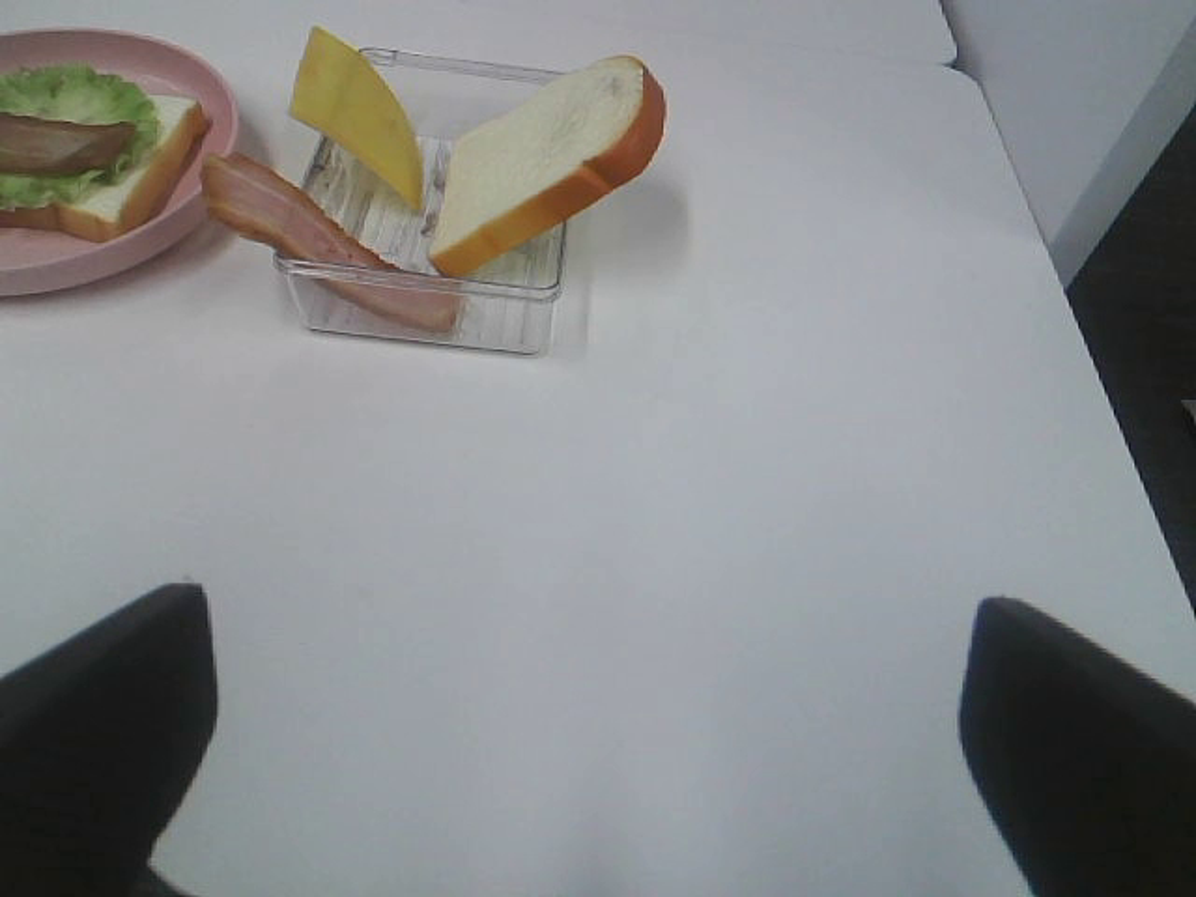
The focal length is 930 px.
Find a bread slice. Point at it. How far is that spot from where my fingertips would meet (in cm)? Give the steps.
Where the fingertips would meet: at (599, 657), depth ≈ 12.0 cm
Bread slice: at (552, 159), depth ≈ 44.7 cm
Forward = object depth - fingertip depth = 44.7 - 12.0 = 32.7 cm
Right of the fingertips ≈ -2.2 cm
Down from the fingertips ≈ -15.3 cm
Distance = √(forward² + right² + down²) = √(32.7² + (-2.2)² + (-15.3)²) = 36.2 cm
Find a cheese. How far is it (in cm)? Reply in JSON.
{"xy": [365, 113], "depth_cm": 50.2}
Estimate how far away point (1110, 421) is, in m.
0.46
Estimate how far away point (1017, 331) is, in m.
0.50
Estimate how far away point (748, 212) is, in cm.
54.4
